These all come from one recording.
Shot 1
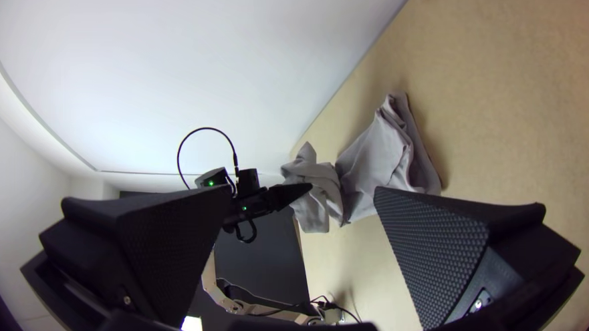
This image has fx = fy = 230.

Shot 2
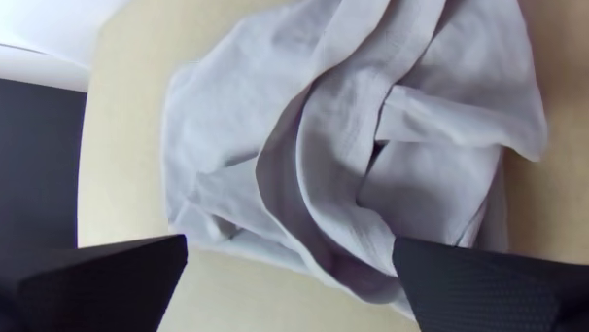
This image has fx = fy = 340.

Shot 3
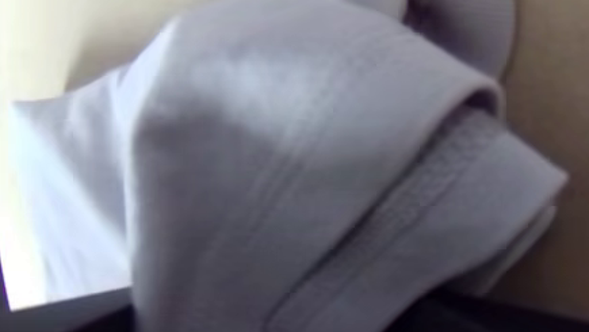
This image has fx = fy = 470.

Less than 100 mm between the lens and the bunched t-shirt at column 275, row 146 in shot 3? Yes
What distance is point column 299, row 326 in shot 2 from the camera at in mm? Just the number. 243
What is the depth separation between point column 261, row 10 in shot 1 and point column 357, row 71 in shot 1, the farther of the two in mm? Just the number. 150
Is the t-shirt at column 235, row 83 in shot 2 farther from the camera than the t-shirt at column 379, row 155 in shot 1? No
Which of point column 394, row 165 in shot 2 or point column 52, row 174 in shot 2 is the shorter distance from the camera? point column 394, row 165 in shot 2
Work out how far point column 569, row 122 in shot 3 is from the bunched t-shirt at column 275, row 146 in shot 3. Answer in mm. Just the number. 57
